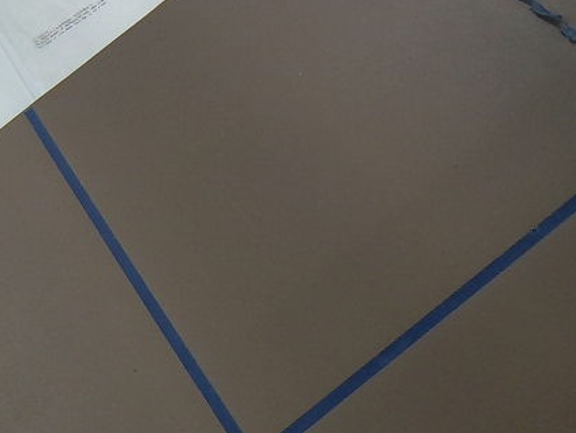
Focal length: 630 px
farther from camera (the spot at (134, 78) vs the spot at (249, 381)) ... spot at (134, 78)
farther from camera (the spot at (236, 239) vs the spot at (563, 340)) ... spot at (236, 239)
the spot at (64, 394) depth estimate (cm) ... 50.5
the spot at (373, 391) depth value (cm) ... 45.6
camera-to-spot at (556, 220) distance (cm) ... 46.8
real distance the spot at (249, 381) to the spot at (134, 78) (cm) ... 30.5
